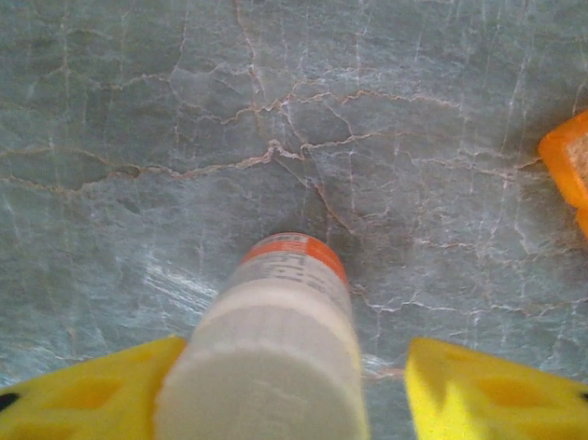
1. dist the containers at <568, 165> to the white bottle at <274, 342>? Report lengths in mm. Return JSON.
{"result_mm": 108}
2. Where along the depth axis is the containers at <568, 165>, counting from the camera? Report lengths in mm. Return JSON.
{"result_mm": 113}
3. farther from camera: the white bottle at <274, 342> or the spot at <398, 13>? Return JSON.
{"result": "spot at <398, 13>"}
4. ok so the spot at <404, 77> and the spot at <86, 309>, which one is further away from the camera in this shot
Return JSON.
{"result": "spot at <86, 309>"}
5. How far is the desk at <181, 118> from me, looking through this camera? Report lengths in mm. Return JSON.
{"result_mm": 139}
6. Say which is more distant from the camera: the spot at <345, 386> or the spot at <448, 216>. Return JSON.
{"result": "spot at <448, 216>"}
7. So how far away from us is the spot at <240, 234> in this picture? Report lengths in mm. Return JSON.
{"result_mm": 146}
